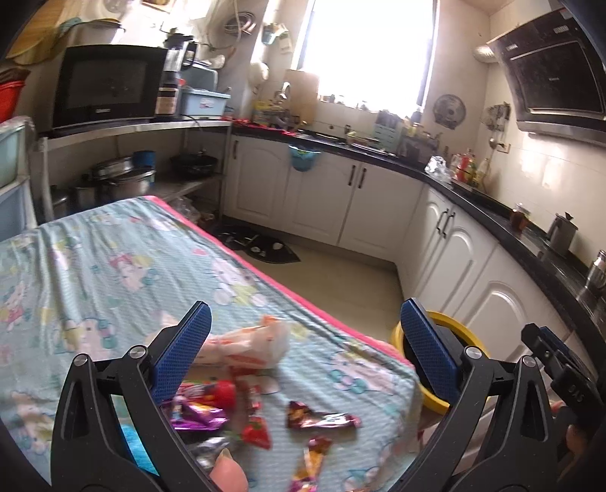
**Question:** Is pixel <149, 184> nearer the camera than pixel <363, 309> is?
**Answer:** yes

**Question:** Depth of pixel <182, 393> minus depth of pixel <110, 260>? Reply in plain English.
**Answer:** Depth difference is -152 mm.

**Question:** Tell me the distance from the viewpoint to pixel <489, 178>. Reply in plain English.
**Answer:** Around 1250 mm.

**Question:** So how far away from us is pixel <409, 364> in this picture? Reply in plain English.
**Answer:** It's about 289 mm away.

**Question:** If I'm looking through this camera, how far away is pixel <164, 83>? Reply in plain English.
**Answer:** That's 708 mm.

